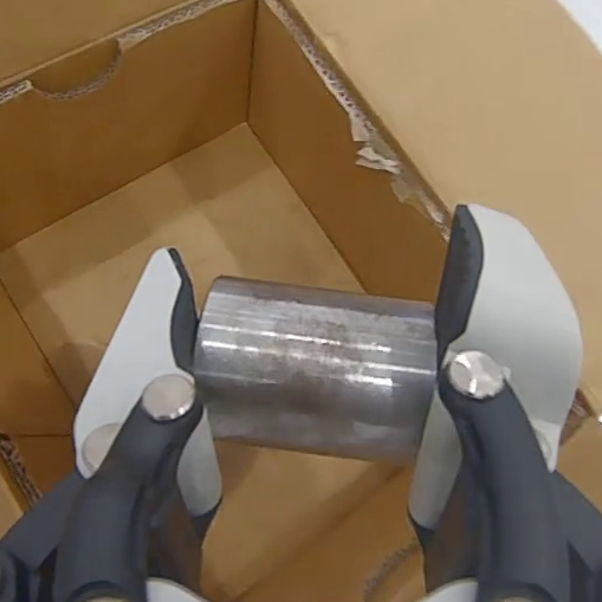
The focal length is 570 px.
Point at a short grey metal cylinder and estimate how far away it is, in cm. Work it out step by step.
Pixel: (293, 368)
Edges: (303, 450), (324, 290)
Apparent span = sqrt((324 - 303)**2 + (450 - 290)**2) = 161 px
Real span ~ 3.1 cm
Distance from the camera = focal length * real span / apparent span = 570 * 3.1 / 161 = 11.0 cm
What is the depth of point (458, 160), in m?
0.296
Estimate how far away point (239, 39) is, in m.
0.348
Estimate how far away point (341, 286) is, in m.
0.426
